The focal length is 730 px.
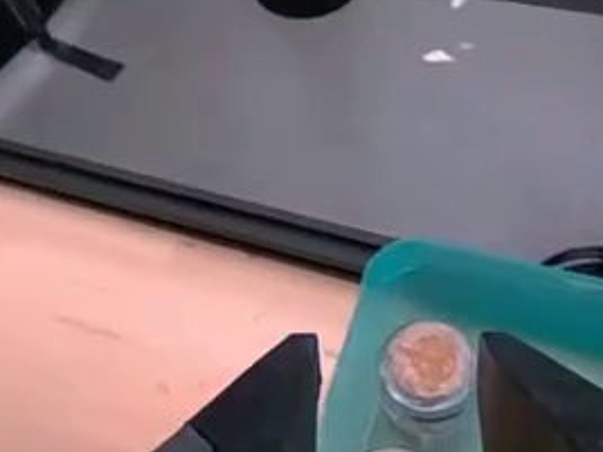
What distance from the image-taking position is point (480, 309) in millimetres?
291

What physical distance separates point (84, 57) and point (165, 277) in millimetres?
1492

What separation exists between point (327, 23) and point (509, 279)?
1.46 m

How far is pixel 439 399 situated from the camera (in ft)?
0.88

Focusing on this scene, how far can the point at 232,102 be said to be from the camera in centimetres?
158.2

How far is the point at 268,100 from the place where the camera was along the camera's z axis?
156.9 centimetres

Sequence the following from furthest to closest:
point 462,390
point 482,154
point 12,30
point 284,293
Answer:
point 12,30 → point 482,154 → point 284,293 → point 462,390

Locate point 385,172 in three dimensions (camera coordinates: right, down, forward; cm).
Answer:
(16.6, -10.5, 142.2)

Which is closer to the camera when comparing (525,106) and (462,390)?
(462,390)

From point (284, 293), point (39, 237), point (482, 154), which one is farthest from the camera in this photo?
point (482, 154)

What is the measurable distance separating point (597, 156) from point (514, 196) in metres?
0.18

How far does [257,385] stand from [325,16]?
166.5 cm

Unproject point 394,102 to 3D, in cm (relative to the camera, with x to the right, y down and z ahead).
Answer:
(19.4, -25.6, 150.9)

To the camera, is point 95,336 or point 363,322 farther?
point 95,336

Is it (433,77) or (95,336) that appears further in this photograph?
(433,77)

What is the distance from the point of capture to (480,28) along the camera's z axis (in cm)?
157.7

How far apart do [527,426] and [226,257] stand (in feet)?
0.99

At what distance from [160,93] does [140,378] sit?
1.35m

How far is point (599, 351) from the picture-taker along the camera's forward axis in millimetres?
290

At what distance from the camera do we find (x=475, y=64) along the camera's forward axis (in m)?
1.53

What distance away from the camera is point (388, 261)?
28.9 centimetres

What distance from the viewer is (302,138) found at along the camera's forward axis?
149.9cm

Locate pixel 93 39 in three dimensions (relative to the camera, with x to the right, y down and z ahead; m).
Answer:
(-0.494, -0.445, 1.755)
